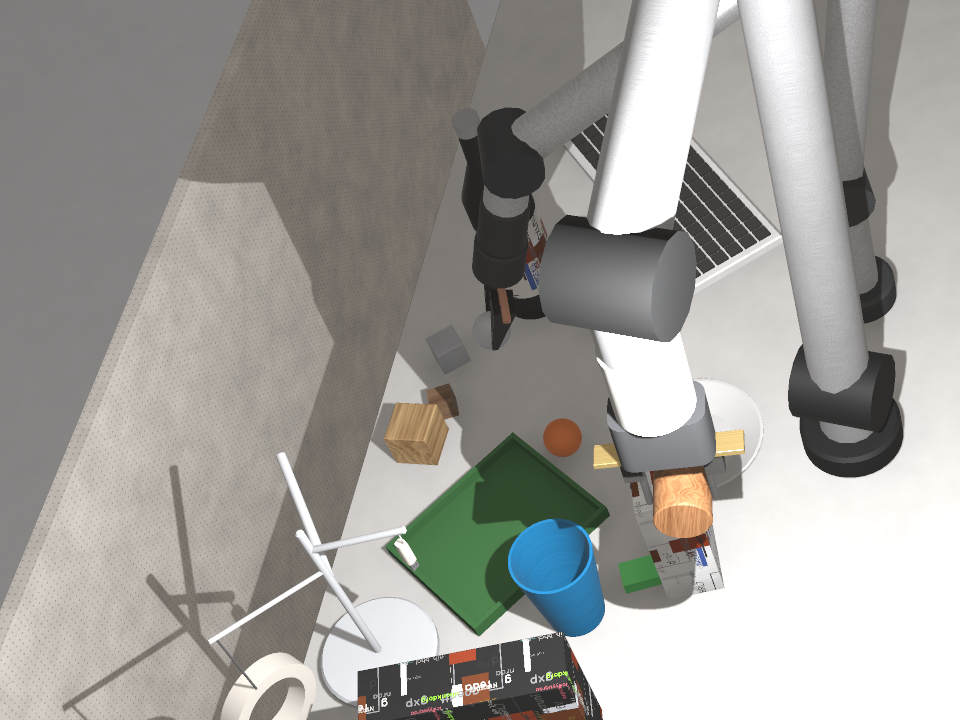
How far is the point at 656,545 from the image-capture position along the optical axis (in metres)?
1.75

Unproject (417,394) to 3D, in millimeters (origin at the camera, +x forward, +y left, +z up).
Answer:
(2091, 73, -40)

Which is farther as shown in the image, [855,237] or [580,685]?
[855,237]

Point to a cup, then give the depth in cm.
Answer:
(555, 567), 184.1 cm

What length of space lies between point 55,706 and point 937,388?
1016mm

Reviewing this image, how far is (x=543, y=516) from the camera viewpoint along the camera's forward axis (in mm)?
1932

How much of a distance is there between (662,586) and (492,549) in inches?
7.72

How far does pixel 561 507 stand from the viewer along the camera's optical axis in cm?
193.2

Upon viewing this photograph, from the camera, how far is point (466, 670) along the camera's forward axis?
165.7cm

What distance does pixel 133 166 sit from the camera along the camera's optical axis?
3616 millimetres

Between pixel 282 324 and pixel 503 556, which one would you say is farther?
pixel 282 324

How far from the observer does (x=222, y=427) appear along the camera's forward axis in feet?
7.59

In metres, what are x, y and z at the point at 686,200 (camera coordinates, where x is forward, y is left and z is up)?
(2.134, -0.247, 0.191)

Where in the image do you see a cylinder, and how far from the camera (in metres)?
(682, 502), 1.428 metres

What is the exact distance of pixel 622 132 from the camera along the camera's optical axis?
1.25 meters

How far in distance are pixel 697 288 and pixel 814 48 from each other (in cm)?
61.4

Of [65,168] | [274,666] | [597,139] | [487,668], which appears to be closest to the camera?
[487,668]

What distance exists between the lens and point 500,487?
1972 mm

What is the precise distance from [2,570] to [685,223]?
1.51 metres
